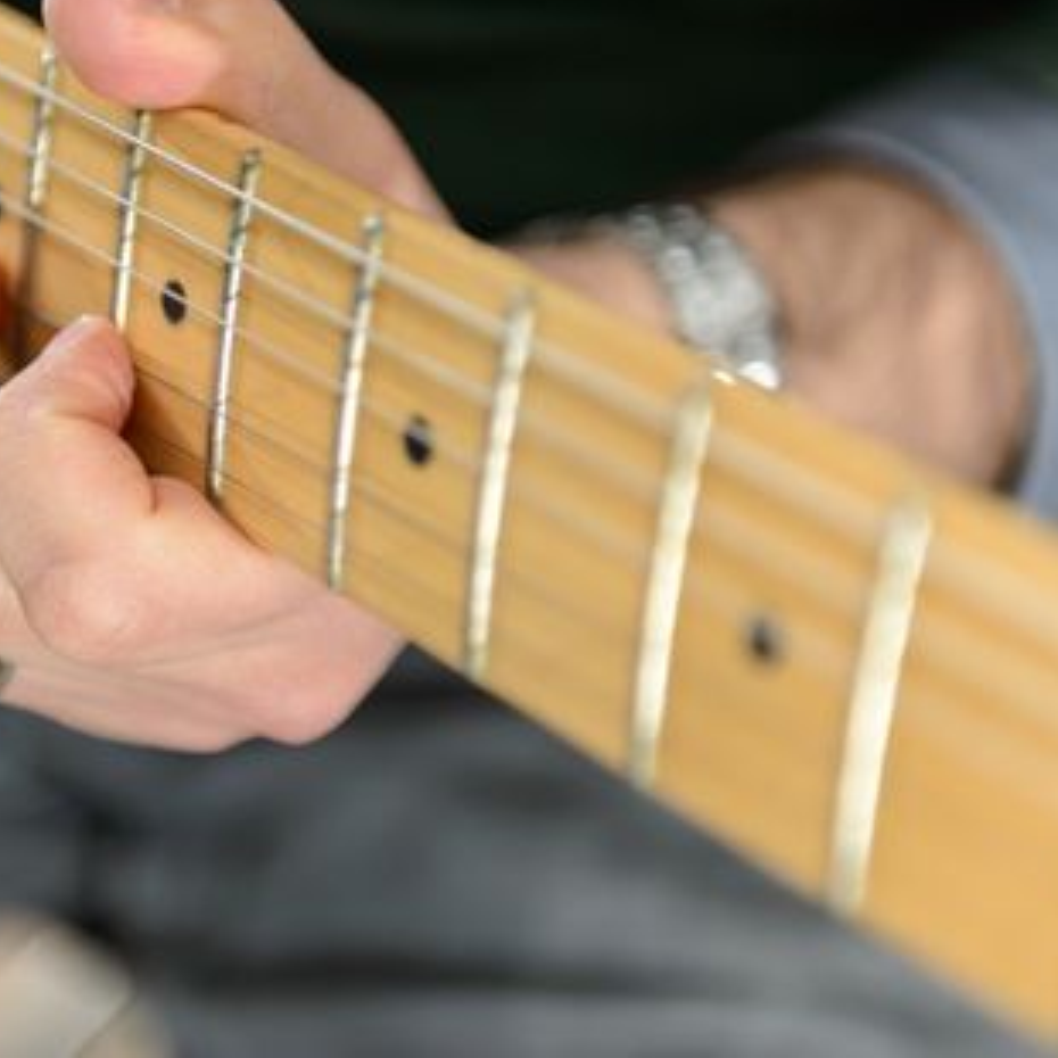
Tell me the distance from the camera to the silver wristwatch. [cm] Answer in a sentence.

The distance from the camera to the silver wristwatch comes out to 61.3 cm.

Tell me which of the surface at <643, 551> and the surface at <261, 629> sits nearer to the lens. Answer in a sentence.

In the depth comparison of the surface at <643, 551> and the surface at <261, 629>, the closer one is the surface at <643, 551>.

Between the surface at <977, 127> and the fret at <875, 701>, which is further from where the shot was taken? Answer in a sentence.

Of the two, the fret at <875, 701> and the surface at <977, 127>, the farther is the surface at <977, 127>.

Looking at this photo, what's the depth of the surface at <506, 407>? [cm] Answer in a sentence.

From where the picture was taken, the surface at <506, 407> is about 41.5 cm away.

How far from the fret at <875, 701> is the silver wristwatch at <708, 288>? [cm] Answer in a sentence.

Taking depth into account, the silver wristwatch at <708, 288> and the fret at <875, 701> are 23.2 cm apart.

